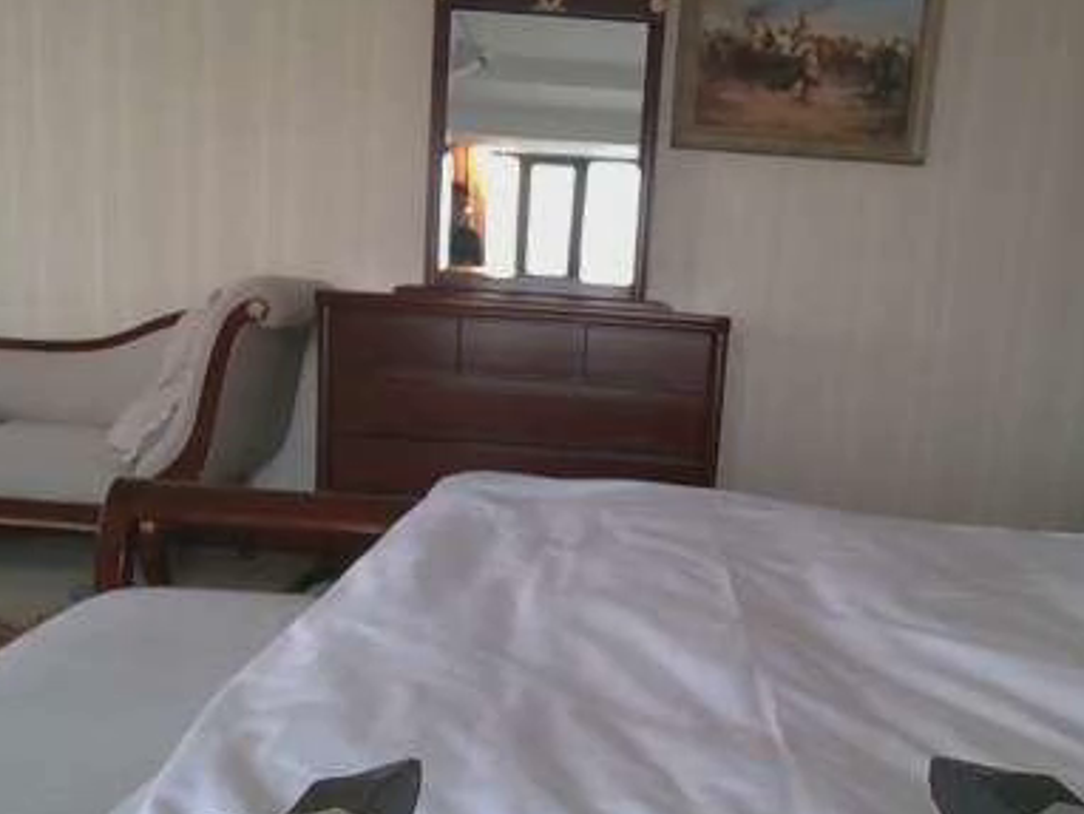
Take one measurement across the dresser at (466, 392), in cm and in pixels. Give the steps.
Actual size ≈ 113.7 cm
Opposite edges: (319, 392), (722, 392)
Size in the image = 722 - 319 = 403 px
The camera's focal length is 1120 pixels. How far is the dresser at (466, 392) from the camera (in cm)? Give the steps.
Depth = focal length × actual size / size in the image = 1120 × 113.7 / 403 = 316.0 cm
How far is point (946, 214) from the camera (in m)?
3.53
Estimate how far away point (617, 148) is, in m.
3.45
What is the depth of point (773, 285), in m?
3.57
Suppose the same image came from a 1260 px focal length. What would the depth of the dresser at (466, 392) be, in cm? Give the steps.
Depth = focal length × actual size / size in the image = 1260 × 113.7 / 403 = 355.5 cm
